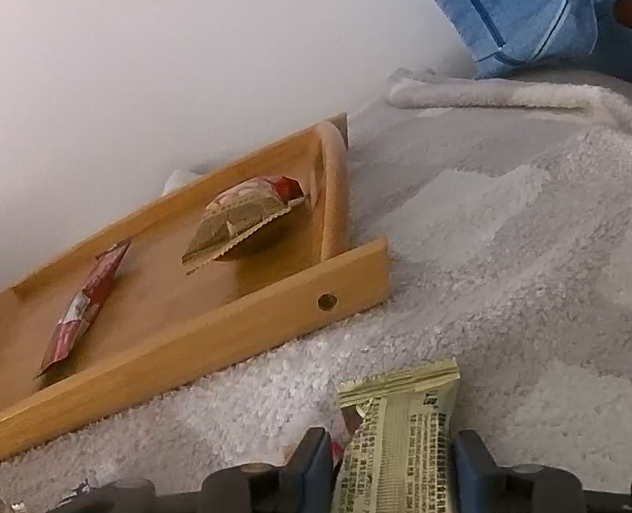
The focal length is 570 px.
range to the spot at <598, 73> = 462 millimeters
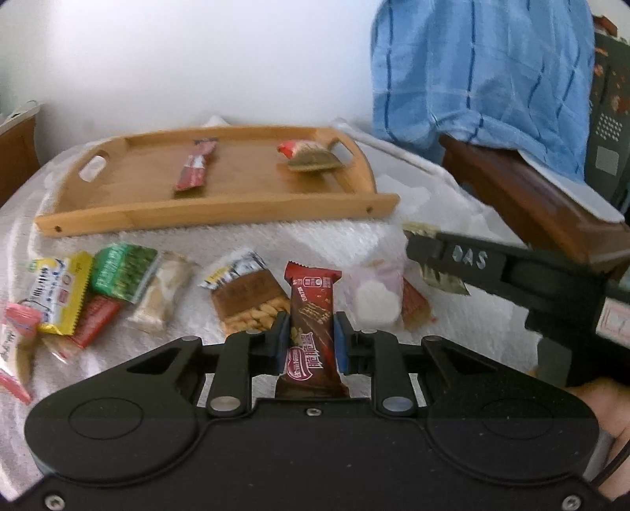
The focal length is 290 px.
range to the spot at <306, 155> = 314 millimeters
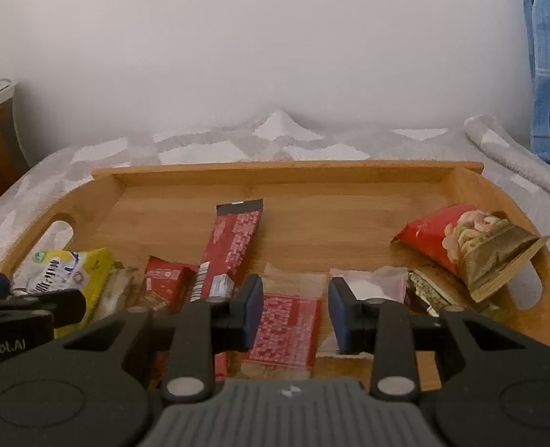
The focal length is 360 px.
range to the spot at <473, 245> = 173 millimeters
